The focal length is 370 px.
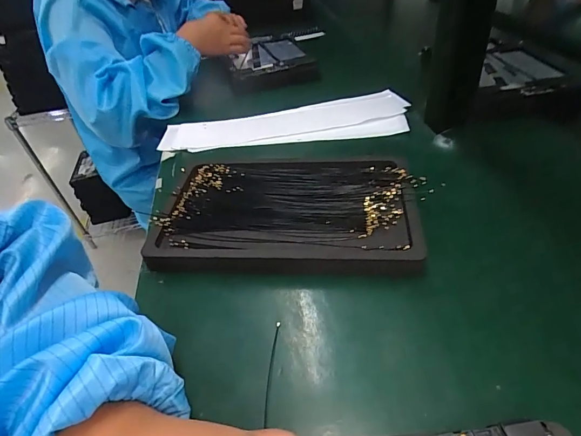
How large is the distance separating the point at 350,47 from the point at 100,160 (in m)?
0.60

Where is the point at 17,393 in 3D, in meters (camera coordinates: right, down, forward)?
(-0.126, 0.081, 0.172)

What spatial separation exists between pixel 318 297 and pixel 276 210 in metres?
0.11

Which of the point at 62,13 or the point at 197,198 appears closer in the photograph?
the point at 197,198

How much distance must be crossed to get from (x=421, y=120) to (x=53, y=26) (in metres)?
0.62

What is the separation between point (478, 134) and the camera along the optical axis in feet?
1.53

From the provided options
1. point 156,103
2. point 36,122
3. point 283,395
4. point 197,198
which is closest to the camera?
point 283,395

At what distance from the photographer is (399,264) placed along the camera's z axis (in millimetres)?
298

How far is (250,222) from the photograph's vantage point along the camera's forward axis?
36.4 cm

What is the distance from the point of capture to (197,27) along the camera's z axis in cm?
60.8

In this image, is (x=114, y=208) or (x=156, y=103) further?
(x=114, y=208)

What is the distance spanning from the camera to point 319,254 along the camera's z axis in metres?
0.31

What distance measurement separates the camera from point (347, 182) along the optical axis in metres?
0.39

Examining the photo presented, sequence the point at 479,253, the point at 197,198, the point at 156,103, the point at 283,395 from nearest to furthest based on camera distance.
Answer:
1. the point at 283,395
2. the point at 479,253
3. the point at 197,198
4. the point at 156,103

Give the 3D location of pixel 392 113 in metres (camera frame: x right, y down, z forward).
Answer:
(0.136, -0.139, 0.495)

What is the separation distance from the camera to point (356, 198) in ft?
1.21

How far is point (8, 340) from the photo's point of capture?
0.18m

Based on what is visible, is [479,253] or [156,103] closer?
[479,253]

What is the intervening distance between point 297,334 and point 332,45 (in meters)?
0.72

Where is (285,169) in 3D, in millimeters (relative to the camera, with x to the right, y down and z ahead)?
(-6, -54, 418)

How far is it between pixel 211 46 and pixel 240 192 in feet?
1.24

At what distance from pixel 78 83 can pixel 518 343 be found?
675mm

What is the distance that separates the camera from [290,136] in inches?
19.59
